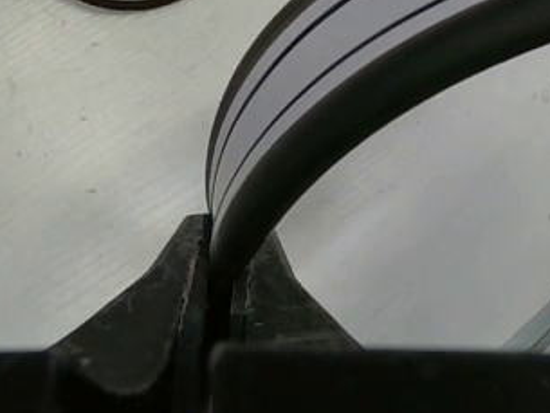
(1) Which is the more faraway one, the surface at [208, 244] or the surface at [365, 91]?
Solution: The surface at [208, 244].
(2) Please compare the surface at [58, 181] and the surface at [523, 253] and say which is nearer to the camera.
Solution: The surface at [58, 181].
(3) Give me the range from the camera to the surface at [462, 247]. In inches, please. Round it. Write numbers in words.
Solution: Fifteen inches.
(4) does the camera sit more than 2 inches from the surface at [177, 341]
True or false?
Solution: True.
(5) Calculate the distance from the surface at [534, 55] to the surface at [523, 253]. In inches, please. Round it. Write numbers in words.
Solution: Four inches.
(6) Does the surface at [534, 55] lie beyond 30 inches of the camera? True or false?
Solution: False.
